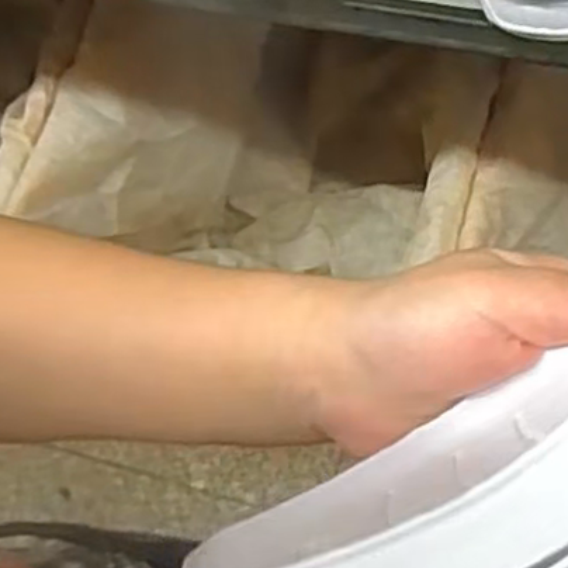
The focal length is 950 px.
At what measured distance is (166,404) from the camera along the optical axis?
1.084 ft

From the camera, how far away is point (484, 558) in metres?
0.201

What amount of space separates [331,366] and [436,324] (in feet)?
0.135

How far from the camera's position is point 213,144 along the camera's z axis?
1.096 m

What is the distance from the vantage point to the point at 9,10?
1.518 metres

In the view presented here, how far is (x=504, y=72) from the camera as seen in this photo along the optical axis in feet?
2.977

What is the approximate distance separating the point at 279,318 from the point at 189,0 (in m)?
0.333

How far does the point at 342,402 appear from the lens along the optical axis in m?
0.306

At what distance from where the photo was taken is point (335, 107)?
1.296 metres

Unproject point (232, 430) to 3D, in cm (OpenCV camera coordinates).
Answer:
(-1.6, 4.8, 33.3)

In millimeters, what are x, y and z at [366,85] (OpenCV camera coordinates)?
(109, -268, 1259)

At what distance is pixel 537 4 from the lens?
0.441 m

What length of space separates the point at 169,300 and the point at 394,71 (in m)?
0.964

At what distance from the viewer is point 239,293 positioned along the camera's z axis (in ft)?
1.066

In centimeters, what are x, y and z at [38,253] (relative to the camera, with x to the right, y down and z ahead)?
(-8.4, -1.2, 34.9)
